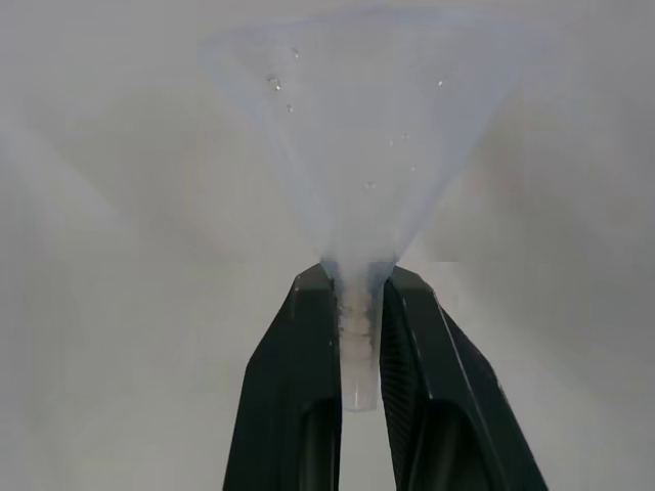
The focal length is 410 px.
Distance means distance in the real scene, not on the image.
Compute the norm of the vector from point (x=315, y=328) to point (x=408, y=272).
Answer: In the real scene, point (x=315, y=328) and point (x=408, y=272) are separated by 0.027 m, point to point.
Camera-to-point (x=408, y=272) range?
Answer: Point (x=408, y=272) is at a depth of 0.085 m.
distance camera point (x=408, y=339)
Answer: Along the camera's viewing axis, point (x=408, y=339) is 0.067 m out.
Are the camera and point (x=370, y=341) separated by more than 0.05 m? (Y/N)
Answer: Y
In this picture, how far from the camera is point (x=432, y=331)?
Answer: The range from the camera to point (x=432, y=331) is 0.068 m.
